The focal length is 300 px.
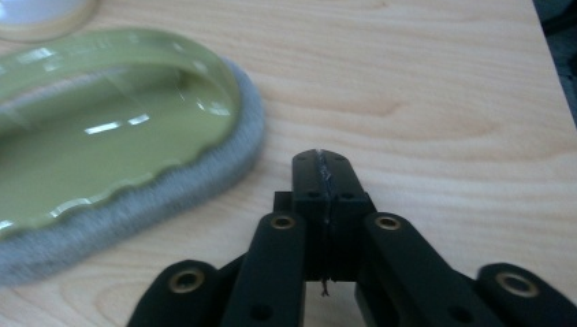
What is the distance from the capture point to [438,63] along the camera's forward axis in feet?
0.608

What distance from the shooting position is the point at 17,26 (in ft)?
0.578

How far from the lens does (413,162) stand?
147 mm

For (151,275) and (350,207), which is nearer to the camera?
(350,207)

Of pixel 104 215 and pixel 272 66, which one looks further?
pixel 272 66

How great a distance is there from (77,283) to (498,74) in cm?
24.3

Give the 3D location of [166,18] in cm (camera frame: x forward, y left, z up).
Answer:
(20.1, 8.4, 9.9)

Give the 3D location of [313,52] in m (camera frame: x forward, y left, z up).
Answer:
(0.187, -0.016, 0.070)

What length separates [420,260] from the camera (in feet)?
0.195

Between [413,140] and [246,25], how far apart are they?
13.2 cm

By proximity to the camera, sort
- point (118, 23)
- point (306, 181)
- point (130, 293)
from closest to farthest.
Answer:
point (306, 181) → point (130, 293) → point (118, 23)

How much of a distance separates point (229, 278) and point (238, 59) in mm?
149

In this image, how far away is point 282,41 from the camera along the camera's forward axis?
19.2cm

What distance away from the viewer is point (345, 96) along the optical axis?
0.168 metres

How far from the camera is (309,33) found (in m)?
0.197

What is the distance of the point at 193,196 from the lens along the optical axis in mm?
123

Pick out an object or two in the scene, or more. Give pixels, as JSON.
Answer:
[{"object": "dish", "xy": [101, 142]}]

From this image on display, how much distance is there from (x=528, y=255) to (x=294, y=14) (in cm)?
19.2
